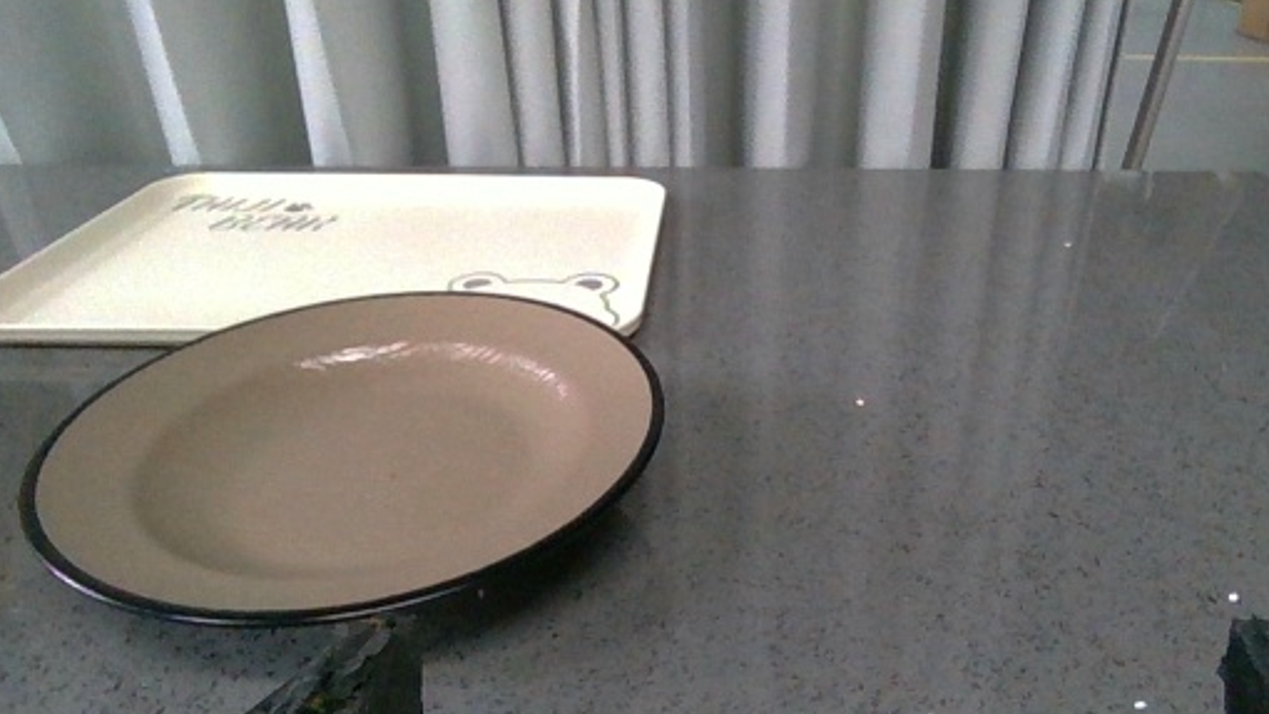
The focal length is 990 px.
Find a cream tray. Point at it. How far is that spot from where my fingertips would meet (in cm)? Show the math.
Where the fingertips would meet: pixel (798, 645), depth: about 10.0 cm
Cream tray: pixel (297, 252), depth: about 64.0 cm
Forward = object depth - fingertip depth = 64.0 - 10.0 = 54.0 cm
Right of the fingertips: about -28.2 cm
Down from the fingertips: about -13.3 cm
Total distance = sqrt(forward^2 + right^2 + down^2) = sqrt(54.0^2 + (-28.2)^2 + (-13.3)^2) = 62.4 cm
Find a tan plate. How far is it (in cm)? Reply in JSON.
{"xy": [344, 446], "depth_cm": 40.5}
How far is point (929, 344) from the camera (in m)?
0.54
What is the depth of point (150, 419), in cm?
38.4
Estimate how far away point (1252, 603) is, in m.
0.35
